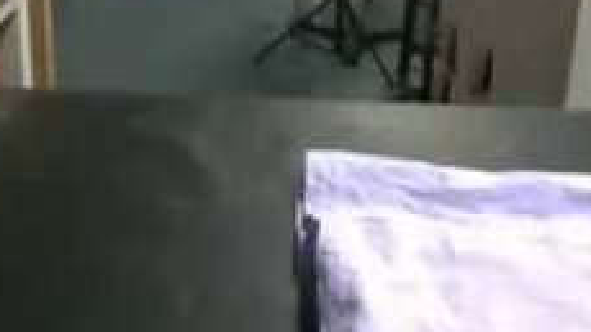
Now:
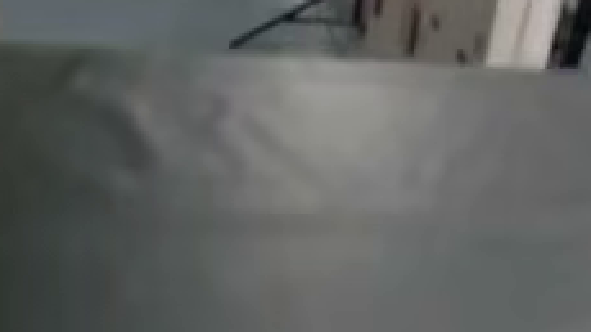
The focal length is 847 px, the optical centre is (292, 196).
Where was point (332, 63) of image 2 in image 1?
[403, 105]
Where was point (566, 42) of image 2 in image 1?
out of view
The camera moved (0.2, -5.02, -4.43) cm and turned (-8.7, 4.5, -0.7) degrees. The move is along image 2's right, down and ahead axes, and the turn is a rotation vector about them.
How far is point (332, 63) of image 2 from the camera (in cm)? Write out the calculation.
Same point in image 1: (403, 105)
Lens distortion: small
With the camera's turn undone = (403, 105) rotated by (8.7, -4.5, 0.7) degrees = (340, -26)
Shift in y = -26 - 63 = -89 px
Pixels from centre = -26 - 196 = -222 px
Depth = (focal length * move down - pixels from centre * move ahead) / shift = (847 * (-5.02) - (-222) * (-4.43)) / (-89) = (-4251.94 - 983.46) / (-89) = -5235.4 / (-89) = 58.8 cm
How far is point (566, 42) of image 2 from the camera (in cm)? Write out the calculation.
Same point in image 1: out of view, so can't triangulate
Depth ≈ 258.5 cm
